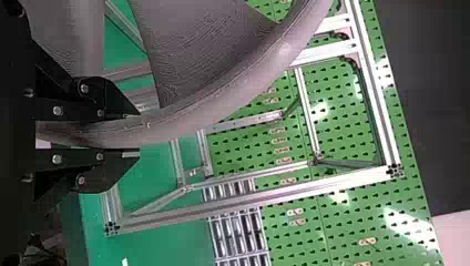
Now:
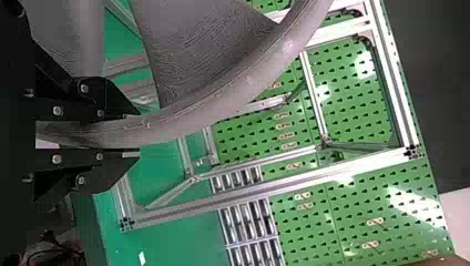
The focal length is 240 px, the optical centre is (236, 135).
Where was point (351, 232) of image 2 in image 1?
[343, 251]
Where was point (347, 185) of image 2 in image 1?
[340, 203]
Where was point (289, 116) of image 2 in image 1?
[285, 132]
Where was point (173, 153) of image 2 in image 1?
[166, 162]
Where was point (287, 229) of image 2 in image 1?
[278, 245]
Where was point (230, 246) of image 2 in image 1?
[219, 260]
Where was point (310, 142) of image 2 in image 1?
[305, 158]
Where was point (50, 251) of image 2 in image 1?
[36, 255]
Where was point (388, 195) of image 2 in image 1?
[381, 215]
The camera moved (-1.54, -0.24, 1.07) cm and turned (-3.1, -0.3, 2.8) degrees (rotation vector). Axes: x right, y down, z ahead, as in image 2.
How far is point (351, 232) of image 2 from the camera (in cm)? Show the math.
Match in image 1: (343, 251)
Lens distortion: small
With the camera's turn undone = (343, 251) rotated by (3.1, 0.3, -2.8) degrees = (347, 230)
Shift in x = 347 − 351 = -4 px, too small to triangulate
Depth by eye ≈ 113.5 cm
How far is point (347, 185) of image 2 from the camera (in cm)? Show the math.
Match in image 1: (340, 203)
Lens distortion: small
With the camera's turn undone = (340, 203) rotated by (3.1, 0.3, -2.8) degrees = (343, 184)
Shift in x = 343 − 347 = -4 px, too small to triangulate
Depth by eye ≈ 114.1 cm
